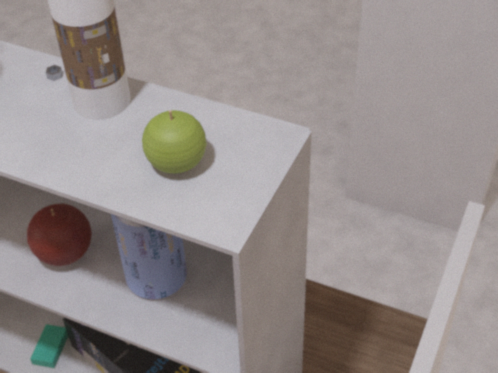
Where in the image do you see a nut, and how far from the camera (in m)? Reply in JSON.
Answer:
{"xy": [54, 72], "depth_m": 0.868}

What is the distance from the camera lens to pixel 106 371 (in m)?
1.117

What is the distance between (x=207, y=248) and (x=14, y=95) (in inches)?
11.79

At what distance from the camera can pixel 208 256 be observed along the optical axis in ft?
3.245

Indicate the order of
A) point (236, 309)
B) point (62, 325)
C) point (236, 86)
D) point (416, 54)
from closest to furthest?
point (236, 309), point (62, 325), point (416, 54), point (236, 86)

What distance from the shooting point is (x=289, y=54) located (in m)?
3.082

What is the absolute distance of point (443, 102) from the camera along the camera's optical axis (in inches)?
84.38

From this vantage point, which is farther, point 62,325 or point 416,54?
point 416,54

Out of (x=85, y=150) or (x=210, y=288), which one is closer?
(x=85, y=150)

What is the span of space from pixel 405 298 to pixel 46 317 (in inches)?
51.94

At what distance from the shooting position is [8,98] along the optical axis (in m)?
0.854

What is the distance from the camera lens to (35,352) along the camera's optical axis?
1.146m

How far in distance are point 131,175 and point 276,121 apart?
15.8 centimetres

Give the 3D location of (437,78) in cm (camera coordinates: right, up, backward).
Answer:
(49.2, 28.3, -209.7)

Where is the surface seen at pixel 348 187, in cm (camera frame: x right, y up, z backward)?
(31.3, -0.4, -252.1)

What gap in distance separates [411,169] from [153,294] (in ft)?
5.090

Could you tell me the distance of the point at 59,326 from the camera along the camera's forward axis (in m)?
1.175

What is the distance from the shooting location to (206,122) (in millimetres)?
819
